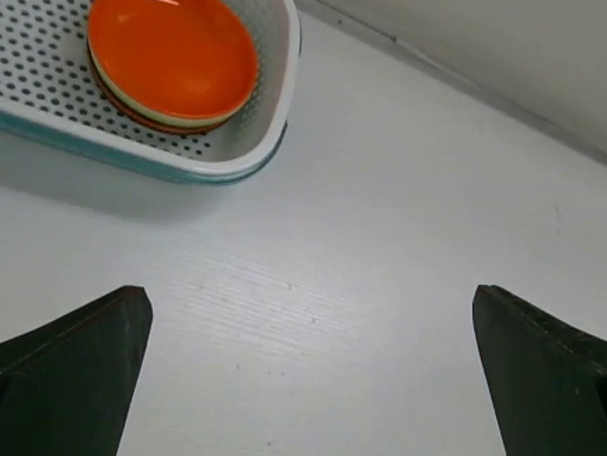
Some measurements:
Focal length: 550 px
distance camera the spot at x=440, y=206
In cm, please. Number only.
65.9

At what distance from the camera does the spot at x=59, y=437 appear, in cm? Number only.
10.4

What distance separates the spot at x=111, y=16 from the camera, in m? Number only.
0.485

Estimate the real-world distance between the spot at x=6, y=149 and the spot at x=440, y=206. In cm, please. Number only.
45.8

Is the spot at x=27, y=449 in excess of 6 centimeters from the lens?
yes

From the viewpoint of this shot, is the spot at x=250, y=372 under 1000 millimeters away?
yes

